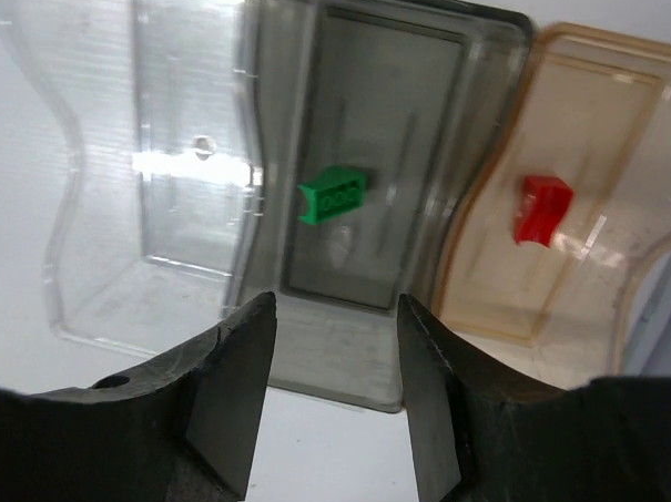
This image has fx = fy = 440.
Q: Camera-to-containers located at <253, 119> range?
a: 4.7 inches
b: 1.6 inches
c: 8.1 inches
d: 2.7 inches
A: c
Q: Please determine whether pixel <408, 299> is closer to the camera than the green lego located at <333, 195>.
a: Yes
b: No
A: a
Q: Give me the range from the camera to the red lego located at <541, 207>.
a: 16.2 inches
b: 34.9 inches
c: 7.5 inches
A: c
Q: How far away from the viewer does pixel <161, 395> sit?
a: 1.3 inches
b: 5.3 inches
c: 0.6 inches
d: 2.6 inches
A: d
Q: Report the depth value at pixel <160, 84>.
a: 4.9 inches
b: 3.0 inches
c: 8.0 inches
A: c
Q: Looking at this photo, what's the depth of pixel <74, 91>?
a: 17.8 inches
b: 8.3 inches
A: b
